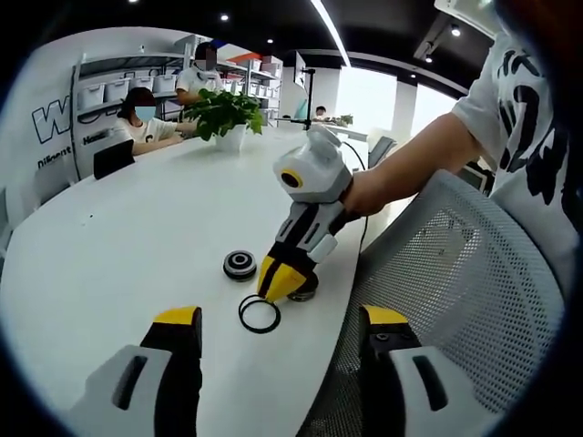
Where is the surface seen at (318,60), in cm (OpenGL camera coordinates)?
(80.8, 439.3, -384.9)

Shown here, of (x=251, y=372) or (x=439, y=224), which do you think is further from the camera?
(x=439, y=224)

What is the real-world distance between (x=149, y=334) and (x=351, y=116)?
14.291 ft

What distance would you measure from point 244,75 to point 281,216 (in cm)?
387.1

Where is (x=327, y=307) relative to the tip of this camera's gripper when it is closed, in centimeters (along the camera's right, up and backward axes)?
(4.3, -4.4, -9.9)

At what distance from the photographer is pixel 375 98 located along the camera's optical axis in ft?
12.85

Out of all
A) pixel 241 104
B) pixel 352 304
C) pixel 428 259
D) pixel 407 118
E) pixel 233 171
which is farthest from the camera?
pixel 407 118

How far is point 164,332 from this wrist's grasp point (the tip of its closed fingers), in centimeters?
8.0

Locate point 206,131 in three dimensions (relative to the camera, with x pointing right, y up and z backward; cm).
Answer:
(-35.3, 38.8, -71.2)

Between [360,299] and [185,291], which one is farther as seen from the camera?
[360,299]

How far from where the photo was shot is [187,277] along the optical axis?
229 mm

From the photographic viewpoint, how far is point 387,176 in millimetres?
225

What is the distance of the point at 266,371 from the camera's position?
143 mm

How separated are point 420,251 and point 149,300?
13.66 inches

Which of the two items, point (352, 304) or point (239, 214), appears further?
point (239, 214)

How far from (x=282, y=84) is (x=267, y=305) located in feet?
19.23

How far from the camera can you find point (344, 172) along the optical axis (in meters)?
0.20

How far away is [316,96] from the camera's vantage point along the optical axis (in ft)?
14.59

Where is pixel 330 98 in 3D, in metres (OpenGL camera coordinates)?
(1.115, 3.307, -4.345)

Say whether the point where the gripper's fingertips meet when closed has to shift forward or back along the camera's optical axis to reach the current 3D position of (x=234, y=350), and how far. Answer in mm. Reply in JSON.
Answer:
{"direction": "forward", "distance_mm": 43}

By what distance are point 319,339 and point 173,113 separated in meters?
3.19

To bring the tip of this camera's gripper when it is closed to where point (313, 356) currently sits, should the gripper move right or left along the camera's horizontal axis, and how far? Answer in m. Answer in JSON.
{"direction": "right", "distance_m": 0.022}

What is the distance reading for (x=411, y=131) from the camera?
12.804 feet

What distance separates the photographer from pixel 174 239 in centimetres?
28.9

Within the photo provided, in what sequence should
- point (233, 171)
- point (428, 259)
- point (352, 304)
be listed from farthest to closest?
point (233, 171)
point (352, 304)
point (428, 259)

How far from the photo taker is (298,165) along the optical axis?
0.631 feet

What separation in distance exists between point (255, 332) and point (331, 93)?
18.240 ft
